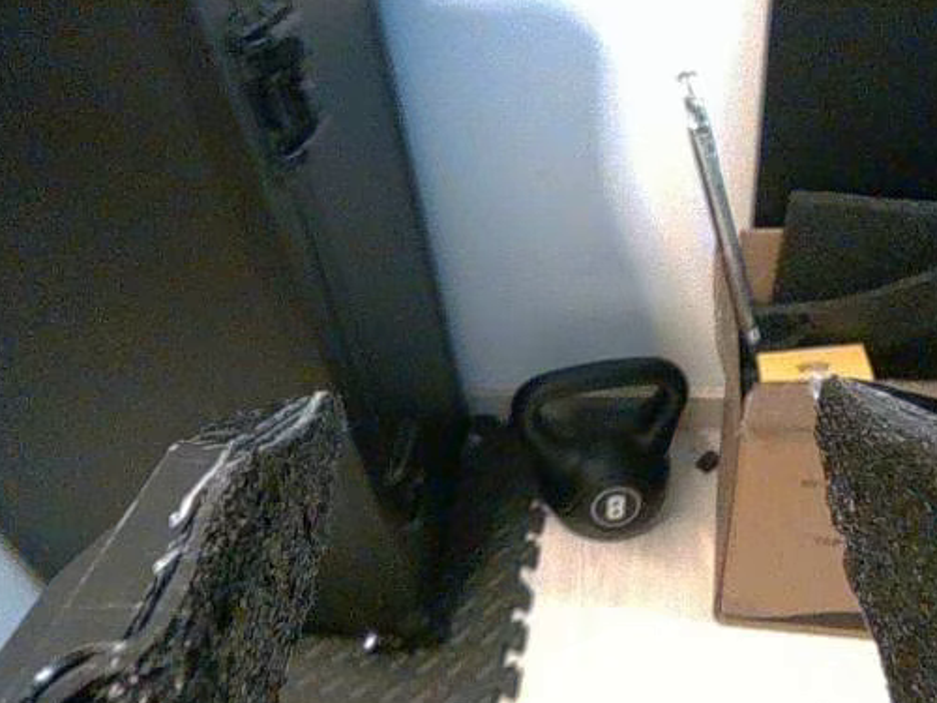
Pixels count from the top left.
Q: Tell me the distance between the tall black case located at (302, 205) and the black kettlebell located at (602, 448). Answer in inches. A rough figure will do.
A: roughly 20 in
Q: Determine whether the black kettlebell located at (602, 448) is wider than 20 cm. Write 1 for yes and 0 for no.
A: 0
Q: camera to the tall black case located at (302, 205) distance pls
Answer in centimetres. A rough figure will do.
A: roughly 54 cm
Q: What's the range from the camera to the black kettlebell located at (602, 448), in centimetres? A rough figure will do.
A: roughly 90 cm
